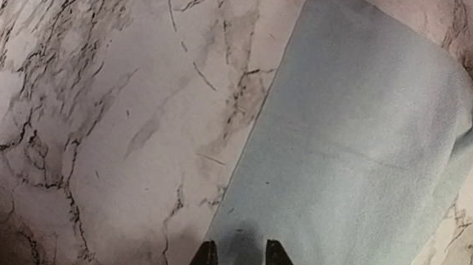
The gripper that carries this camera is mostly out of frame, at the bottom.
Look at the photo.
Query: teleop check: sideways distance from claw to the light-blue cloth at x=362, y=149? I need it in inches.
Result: right by 2 in
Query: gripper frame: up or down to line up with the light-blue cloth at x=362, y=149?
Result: up
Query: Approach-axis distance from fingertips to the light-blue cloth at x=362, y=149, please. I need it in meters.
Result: 0.03 m
